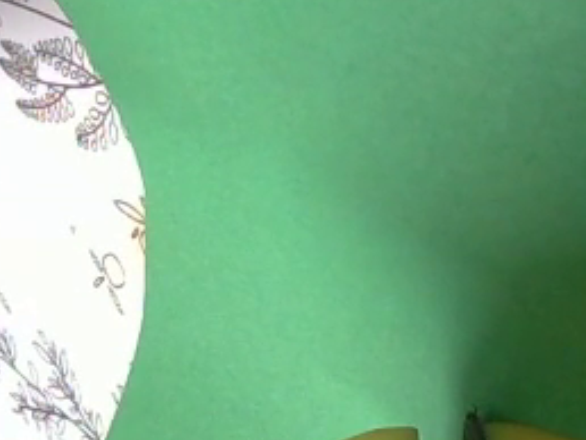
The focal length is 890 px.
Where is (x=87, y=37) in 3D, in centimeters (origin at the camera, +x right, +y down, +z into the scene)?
(-2.8, -2.6, 12.8)

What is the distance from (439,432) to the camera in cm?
10.1

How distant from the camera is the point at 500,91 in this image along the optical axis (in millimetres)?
78

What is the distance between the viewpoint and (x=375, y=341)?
104mm

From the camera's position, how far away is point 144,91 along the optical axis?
0.393 ft

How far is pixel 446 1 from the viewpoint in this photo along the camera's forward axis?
7.9cm

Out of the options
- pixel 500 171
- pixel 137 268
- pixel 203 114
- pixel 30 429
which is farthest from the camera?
pixel 30 429

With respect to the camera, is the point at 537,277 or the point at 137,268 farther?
the point at 137,268

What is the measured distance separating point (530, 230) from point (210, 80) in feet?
0.14

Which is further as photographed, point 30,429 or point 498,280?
point 30,429

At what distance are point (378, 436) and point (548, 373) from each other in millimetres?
18

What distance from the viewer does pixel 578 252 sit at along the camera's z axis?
0.08 m

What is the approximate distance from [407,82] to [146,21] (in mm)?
41

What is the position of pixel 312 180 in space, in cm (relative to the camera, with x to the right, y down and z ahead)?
(0.2, -0.5, 10.1)

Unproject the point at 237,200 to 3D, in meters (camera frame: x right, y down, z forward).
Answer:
(-0.007, -0.003, 0.113)

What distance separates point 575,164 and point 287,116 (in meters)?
0.04

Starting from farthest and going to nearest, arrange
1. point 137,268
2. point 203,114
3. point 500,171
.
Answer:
1. point 137,268
2. point 203,114
3. point 500,171

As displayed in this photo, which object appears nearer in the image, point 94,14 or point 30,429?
point 94,14

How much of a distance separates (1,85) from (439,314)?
0.310ft

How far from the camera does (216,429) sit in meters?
0.14

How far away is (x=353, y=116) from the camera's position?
9.2cm

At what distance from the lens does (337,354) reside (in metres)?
0.11

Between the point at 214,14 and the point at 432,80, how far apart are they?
0.03m
